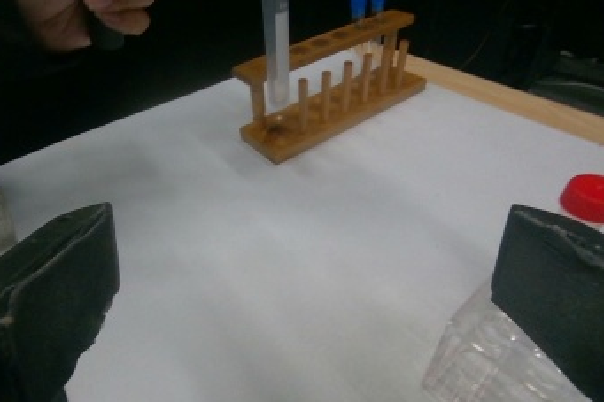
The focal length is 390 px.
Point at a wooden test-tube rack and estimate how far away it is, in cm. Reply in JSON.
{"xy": [282, 133], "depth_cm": 41.4}
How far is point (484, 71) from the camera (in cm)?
147.9
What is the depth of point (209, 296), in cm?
28.4
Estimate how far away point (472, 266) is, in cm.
28.5
